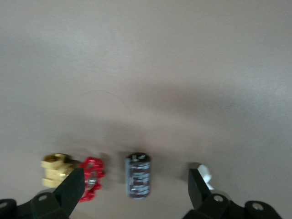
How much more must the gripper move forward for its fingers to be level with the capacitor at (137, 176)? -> 0.035 m
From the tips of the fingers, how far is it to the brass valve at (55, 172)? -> 0.110 m
